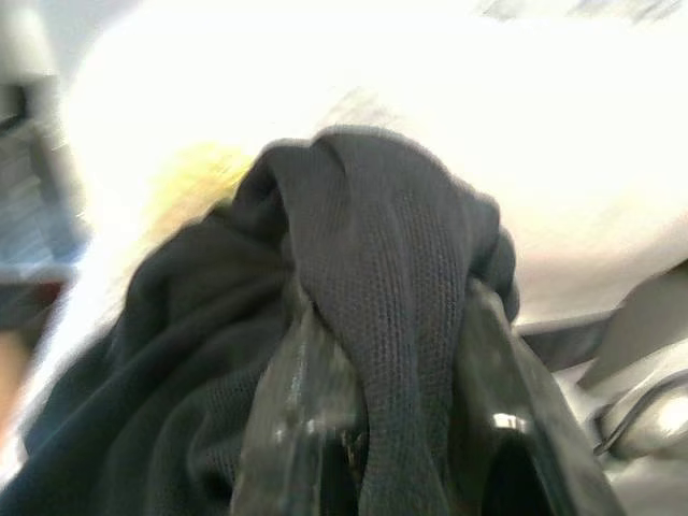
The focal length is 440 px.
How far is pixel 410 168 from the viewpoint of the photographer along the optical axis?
0.078 metres

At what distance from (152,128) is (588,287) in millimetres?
361

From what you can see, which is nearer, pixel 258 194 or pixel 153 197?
pixel 258 194

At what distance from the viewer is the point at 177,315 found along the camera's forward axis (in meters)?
0.120

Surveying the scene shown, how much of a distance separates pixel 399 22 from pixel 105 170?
14.2cm

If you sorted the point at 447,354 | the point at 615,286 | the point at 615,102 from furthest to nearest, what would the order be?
the point at 615,286 → the point at 615,102 → the point at 447,354

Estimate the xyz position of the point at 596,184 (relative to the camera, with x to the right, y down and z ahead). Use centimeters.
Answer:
(15.6, -4.6, 27.4)

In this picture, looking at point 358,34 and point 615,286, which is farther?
point 615,286

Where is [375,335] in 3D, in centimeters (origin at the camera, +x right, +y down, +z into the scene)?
(0.4, 1.1, 6.2)

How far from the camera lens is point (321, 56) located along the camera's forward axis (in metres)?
0.181

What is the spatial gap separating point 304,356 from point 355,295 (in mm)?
11

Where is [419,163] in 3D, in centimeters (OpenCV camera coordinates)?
(1.3, -1.7, 8.0)

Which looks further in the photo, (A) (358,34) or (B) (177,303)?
(A) (358,34)

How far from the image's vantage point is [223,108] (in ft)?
0.600

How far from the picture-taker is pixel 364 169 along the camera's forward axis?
78 mm

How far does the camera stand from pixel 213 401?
91 millimetres

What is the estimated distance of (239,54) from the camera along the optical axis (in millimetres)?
172

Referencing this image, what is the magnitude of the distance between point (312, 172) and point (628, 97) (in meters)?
0.246

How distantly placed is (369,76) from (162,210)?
4.36 inches

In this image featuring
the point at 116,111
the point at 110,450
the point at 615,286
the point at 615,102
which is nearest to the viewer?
the point at 110,450

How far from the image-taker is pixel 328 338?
0.063 metres

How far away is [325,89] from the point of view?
0.618 ft

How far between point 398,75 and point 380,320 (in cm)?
16.5
